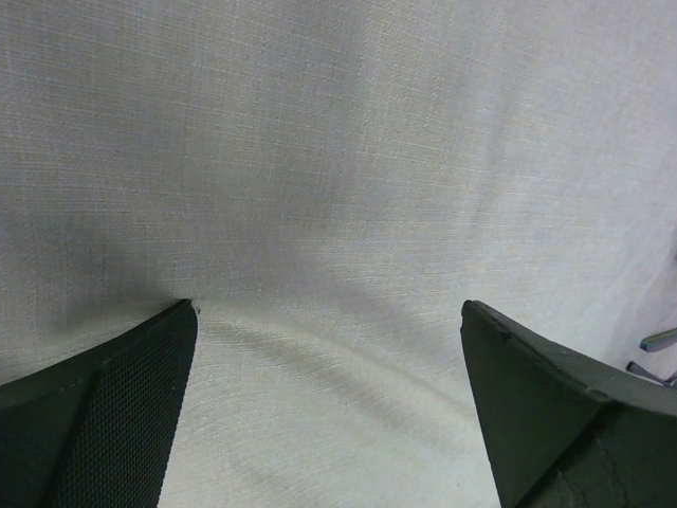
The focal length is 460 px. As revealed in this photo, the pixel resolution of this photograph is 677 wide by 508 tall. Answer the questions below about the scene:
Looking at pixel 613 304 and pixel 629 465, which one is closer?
pixel 629 465

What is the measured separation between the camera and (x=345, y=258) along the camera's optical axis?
18.2 cm

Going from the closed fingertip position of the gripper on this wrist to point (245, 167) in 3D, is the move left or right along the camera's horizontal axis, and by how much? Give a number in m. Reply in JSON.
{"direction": "left", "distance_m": 0.026}

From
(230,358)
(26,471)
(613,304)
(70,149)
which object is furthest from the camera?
(613,304)

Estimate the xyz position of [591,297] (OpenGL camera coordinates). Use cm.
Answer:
(18.1, -3.1, -32.9)

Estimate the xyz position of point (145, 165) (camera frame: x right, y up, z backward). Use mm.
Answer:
(-54, 25, -127)

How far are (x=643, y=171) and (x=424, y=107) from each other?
0.21 metres

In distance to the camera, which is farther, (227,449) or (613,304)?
(613,304)

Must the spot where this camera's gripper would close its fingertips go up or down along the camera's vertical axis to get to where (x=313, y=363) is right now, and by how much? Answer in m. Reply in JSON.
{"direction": "down", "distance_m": 0.027}

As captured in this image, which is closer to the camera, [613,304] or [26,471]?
[26,471]

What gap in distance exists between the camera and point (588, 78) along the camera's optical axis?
22.7 cm

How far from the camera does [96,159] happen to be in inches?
4.69

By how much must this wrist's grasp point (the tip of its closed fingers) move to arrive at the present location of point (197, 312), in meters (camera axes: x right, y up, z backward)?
(-0.044, -0.001, -0.004)

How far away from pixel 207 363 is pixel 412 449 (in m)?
0.16

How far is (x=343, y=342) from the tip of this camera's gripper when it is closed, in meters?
0.06

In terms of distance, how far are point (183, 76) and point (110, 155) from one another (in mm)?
29

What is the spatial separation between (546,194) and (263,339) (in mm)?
169

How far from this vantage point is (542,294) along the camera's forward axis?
285mm

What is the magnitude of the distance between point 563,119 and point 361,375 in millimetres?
161

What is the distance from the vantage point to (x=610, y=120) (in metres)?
0.25

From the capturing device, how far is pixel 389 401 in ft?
0.78

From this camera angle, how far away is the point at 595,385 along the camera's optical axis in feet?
0.27

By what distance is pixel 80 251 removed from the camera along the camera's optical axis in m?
0.12

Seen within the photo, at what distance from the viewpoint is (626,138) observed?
0.886ft

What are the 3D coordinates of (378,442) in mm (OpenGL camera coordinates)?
(21, -102, -246)

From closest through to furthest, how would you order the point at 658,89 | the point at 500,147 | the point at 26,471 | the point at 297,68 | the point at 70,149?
the point at 26,471 → the point at 70,149 → the point at 297,68 → the point at 500,147 → the point at 658,89
